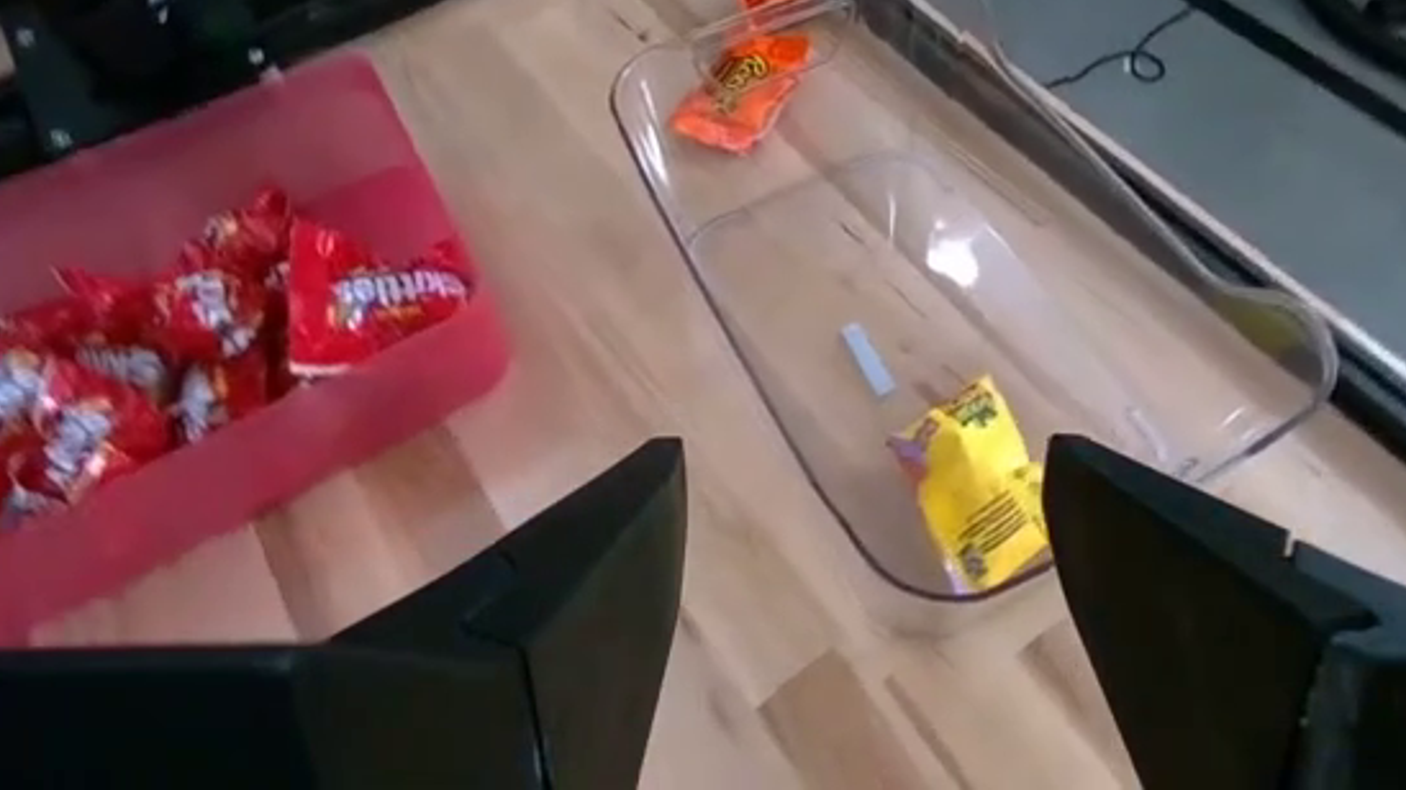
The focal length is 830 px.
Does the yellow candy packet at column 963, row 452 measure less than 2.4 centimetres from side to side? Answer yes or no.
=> No.
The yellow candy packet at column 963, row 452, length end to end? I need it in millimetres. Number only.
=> 71
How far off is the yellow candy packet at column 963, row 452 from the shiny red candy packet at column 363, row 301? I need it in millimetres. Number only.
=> 275
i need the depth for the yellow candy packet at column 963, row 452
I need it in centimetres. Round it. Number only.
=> 33
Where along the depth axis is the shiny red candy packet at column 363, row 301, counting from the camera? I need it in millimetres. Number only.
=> 378
